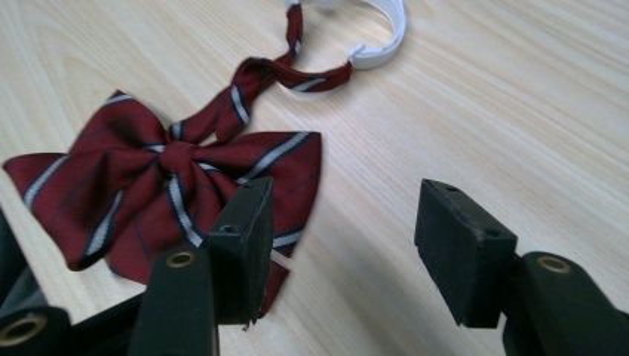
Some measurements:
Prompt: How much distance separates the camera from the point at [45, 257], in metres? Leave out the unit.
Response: 0.152

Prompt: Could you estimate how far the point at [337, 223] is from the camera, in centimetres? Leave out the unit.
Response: 14.2

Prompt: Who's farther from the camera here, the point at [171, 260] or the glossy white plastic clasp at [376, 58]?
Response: glossy white plastic clasp at [376, 58]

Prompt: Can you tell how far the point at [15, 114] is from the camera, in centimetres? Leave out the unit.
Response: 18.8

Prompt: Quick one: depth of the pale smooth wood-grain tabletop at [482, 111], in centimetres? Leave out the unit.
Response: 15.5

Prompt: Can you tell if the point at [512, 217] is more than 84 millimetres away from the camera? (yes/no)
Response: yes

